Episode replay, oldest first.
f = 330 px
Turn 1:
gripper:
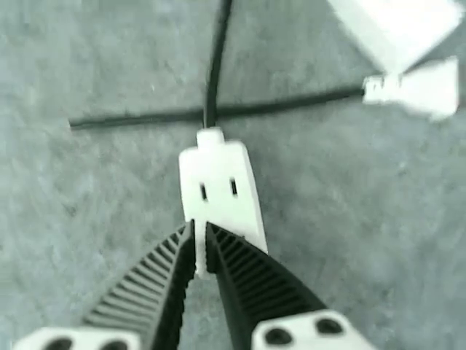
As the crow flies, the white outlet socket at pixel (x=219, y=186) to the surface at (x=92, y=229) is 6.2 cm.
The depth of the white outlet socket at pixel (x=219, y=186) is 12.8 cm.
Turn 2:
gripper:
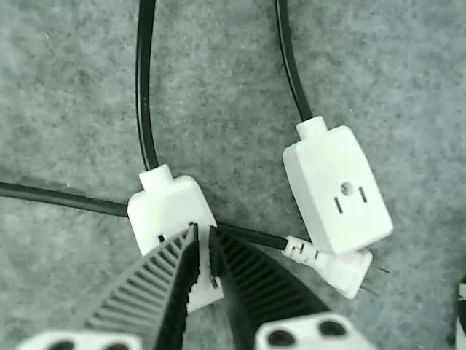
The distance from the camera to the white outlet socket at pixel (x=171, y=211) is 12.5 cm.
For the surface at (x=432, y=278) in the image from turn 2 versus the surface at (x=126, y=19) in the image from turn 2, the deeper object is the surface at (x=432, y=278) in the image from turn 2.
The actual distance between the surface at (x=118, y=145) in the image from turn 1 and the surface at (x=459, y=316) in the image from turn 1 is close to 17.4 cm.
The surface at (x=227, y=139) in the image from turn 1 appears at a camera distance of 14.9 cm.
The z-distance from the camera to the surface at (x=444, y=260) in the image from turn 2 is 17.5 cm.
